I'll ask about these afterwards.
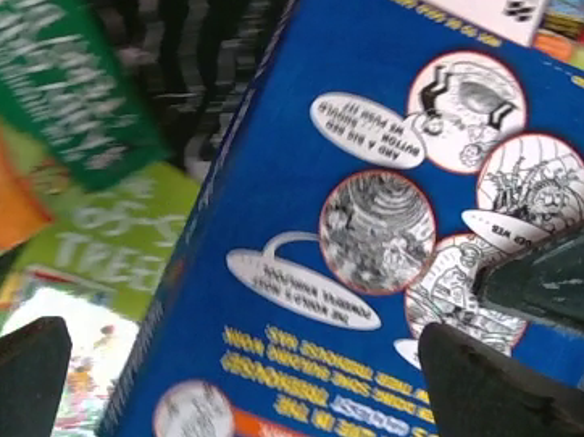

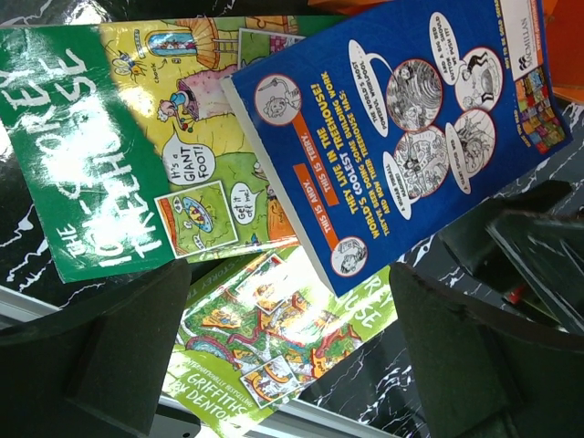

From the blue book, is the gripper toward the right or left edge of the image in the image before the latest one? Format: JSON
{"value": "left"}
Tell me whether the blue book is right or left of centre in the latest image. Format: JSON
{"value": "right"}
